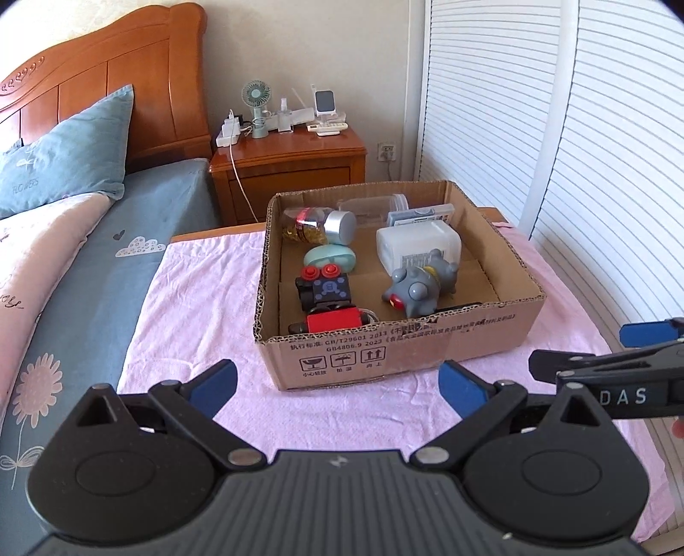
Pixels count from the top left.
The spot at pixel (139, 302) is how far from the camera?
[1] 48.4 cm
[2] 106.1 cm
[1] 48.4 cm
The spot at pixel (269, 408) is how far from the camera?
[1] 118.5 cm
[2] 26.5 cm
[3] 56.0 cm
[2] 26.5 cm
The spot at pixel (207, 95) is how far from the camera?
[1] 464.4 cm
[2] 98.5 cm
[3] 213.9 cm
[2] 98.5 cm
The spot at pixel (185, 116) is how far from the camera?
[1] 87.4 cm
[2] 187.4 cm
[1] 87.4 cm
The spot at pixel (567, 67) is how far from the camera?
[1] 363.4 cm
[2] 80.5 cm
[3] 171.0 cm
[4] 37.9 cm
[4] 37.9 cm
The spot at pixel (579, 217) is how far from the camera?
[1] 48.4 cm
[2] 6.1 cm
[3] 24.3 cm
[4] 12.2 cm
[1] 48.4 cm
